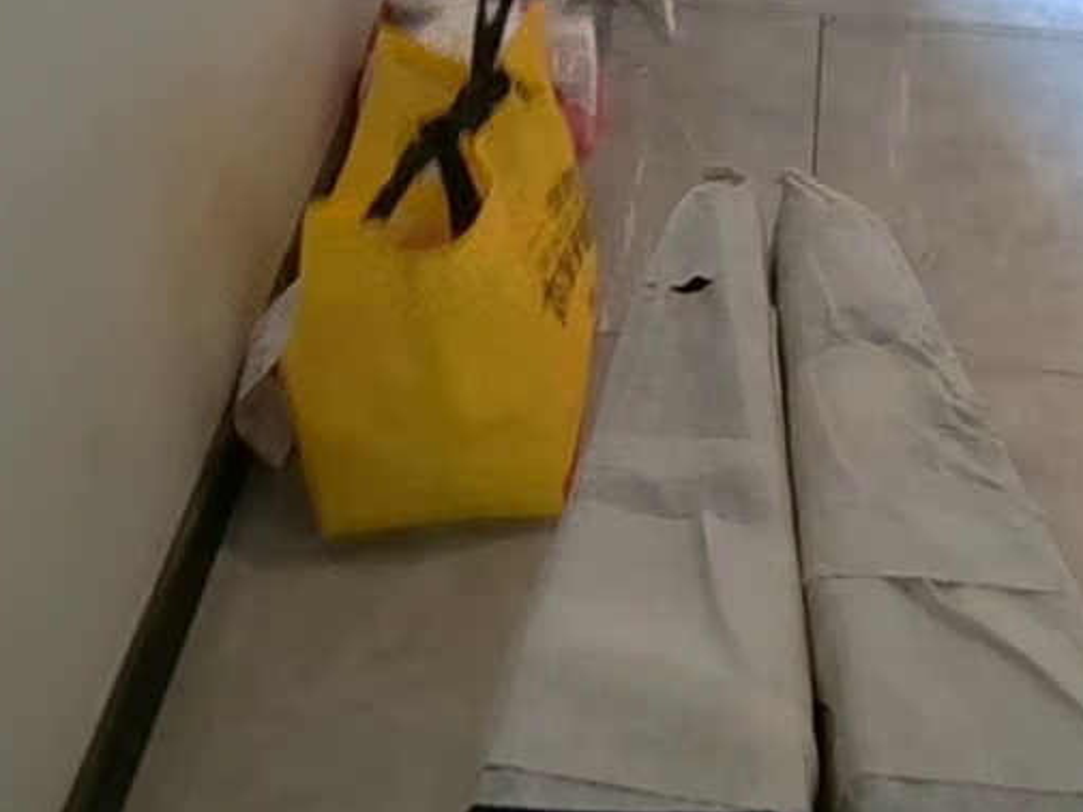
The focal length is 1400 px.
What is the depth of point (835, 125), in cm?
116.3
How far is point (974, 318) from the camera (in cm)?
101.7
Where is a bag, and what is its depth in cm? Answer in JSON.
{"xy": [444, 262], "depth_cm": 70.3}
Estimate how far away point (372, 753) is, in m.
0.78
